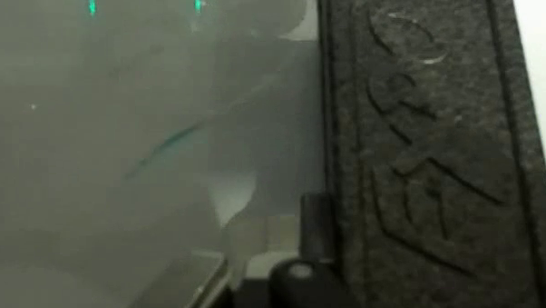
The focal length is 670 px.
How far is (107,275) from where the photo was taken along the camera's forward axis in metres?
0.200

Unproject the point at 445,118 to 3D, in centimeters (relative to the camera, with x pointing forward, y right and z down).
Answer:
(15.3, 4.0, -0.8)

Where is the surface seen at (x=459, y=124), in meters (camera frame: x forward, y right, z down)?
(0.152, 0.043, -0.007)

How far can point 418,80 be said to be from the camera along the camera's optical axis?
0.157 meters

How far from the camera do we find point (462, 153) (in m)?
0.149

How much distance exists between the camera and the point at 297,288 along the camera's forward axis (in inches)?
4.53

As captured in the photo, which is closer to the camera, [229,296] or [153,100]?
[229,296]

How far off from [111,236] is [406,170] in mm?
97

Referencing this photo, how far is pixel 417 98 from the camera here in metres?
0.155

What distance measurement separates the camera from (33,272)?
0.201 metres

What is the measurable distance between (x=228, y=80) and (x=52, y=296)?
3.25 inches

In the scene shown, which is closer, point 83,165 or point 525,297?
point 525,297

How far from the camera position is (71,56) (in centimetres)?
21.2

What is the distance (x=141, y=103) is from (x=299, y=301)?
0.115 m

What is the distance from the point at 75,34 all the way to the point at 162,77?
0.100 ft

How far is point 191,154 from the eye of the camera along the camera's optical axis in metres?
0.205

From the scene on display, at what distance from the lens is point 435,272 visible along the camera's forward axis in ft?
0.449

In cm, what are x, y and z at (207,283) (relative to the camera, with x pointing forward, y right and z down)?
(11.5, -1.1, 2.2)

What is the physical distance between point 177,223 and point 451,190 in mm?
88

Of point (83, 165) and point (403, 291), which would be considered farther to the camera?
point (83, 165)
